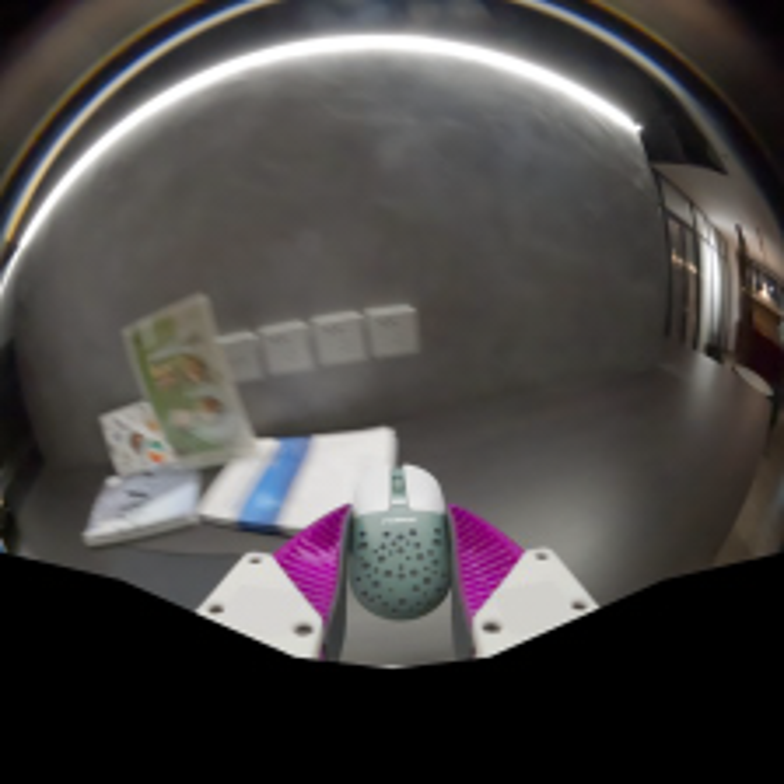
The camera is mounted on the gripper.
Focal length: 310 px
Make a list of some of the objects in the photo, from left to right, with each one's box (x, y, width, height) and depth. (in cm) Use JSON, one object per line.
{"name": "green book", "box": [122, 294, 134, 175], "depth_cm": 44.4}
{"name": "white and blue towel", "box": [200, 427, 196, 109], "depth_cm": 44.3}
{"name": "white wall socket", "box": [217, 332, 45, 50], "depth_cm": 53.1}
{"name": "white wall socket", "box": [259, 322, 56, 52], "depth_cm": 54.5}
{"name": "white wall socket", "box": [312, 312, 56, 52], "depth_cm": 55.9}
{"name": "white wall socket", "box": [364, 304, 56, 53], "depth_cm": 57.2}

